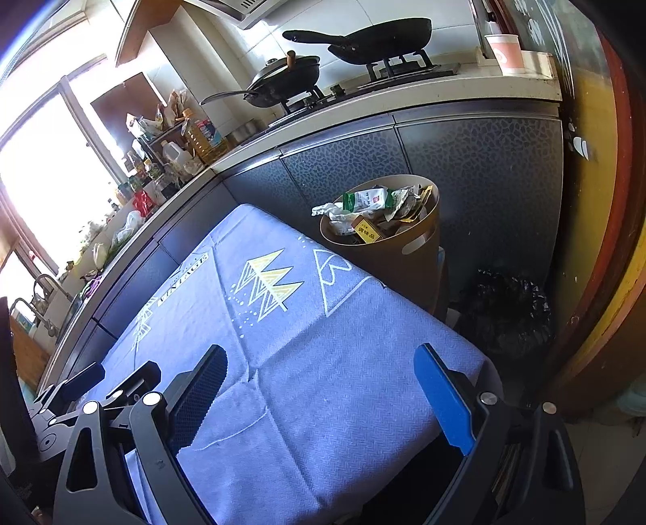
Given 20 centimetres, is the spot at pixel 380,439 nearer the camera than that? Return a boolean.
True
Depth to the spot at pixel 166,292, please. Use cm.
50.6 centimetres.
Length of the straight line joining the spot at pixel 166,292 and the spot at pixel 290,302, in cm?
39.7 centimetres.
